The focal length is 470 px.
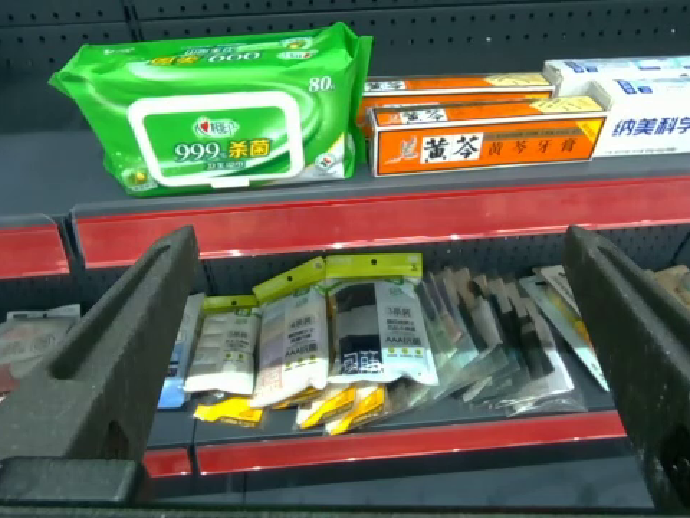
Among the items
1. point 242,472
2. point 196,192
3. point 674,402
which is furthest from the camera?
point 242,472

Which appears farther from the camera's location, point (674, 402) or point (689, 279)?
point (689, 279)

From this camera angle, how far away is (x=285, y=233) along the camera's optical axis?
395mm

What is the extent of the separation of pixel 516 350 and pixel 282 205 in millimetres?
671

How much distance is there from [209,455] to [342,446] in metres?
0.203

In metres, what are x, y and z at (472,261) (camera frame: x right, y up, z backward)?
(0.254, -0.005, -0.939)

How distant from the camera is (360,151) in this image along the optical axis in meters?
0.409

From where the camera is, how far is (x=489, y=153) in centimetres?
41.3

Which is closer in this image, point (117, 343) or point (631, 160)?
point (117, 343)

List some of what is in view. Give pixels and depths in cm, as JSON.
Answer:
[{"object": "green wipes pack", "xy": [220, 123], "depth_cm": 33.7}]

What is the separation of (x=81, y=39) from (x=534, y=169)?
529 mm

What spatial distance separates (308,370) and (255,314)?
0.485ft

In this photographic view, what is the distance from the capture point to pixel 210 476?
0.732m

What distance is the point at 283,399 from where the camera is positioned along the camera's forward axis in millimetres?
664

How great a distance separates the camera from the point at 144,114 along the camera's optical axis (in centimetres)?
32.6

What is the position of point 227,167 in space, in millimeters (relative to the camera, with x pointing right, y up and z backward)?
(-91, 71, -366)

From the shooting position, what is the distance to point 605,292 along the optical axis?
105 mm

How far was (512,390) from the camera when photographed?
843mm
